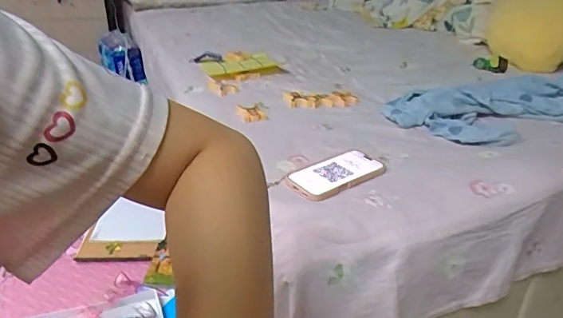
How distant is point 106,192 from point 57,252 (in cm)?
5.9

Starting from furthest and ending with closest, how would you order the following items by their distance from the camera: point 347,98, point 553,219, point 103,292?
point 103,292 > point 347,98 > point 553,219

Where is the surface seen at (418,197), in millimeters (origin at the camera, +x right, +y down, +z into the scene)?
(203, 58, 665)

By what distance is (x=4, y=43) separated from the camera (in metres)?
0.226

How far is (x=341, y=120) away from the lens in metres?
0.897

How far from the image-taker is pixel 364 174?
71.7 cm

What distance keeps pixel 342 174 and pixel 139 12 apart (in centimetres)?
151.8

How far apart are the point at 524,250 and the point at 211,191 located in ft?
2.077

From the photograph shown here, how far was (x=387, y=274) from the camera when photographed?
0.615 metres

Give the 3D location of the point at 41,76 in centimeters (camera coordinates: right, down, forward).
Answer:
(-12.6, -4.4, 23.5)

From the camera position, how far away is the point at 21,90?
0.741 feet

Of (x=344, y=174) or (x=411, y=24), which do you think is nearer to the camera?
(x=344, y=174)

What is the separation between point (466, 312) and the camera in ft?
2.381

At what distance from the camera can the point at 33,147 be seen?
23.8cm

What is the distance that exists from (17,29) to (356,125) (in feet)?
2.337

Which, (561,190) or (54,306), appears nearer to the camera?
(561,190)

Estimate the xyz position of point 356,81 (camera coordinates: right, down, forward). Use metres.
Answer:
(0.185, -0.191, 1.111)

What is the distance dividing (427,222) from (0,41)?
56.1 cm

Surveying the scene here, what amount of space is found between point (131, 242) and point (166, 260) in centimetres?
13.9

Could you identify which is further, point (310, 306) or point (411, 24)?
point (411, 24)

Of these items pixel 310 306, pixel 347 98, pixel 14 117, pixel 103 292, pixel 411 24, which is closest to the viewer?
pixel 14 117

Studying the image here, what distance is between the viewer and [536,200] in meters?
0.666

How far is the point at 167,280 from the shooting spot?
113.2cm
